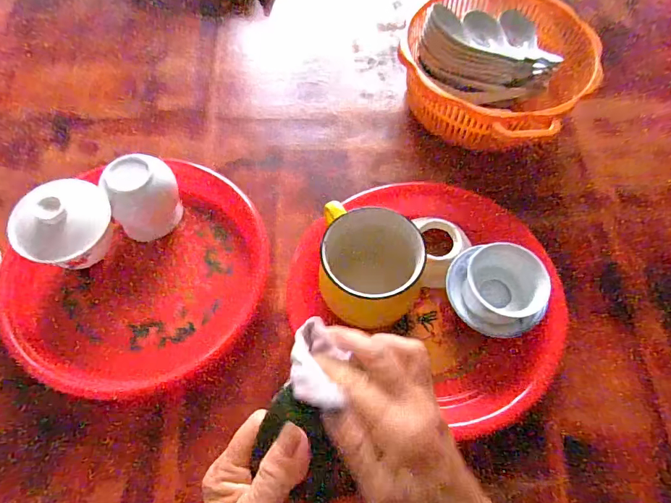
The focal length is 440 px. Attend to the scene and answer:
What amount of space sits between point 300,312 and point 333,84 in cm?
32.6

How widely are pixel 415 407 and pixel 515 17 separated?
511mm

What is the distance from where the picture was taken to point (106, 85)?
577 millimetres

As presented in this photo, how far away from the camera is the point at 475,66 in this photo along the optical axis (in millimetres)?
505

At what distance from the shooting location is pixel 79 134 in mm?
538

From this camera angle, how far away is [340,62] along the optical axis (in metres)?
0.62

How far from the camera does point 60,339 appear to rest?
1.319ft

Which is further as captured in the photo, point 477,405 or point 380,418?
point 477,405

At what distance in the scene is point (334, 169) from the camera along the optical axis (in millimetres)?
524

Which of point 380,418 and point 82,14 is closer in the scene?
point 380,418

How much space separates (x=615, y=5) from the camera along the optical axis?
671 millimetres

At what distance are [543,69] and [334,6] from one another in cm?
32.7

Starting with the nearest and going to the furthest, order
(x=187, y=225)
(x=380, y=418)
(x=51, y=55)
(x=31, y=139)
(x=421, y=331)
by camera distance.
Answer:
(x=380, y=418)
(x=421, y=331)
(x=187, y=225)
(x=31, y=139)
(x=51, y=55)

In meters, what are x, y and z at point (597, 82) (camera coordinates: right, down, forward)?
(0.277, -0.177, 0.493)

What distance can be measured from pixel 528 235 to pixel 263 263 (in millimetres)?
277

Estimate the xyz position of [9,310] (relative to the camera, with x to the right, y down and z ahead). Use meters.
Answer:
(-0.303, 0.056, 0.400)

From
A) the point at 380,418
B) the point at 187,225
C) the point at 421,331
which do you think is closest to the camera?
the point at 380,418

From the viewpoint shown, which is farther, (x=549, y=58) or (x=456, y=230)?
(x=549, y=58)

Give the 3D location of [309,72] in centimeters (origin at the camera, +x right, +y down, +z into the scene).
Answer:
(-3.5, -23.2, 60.3)

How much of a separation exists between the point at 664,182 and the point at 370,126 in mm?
341

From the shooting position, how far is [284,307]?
42.9 cm

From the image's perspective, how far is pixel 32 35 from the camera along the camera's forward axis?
0.62 m

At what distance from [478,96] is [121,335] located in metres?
0.45
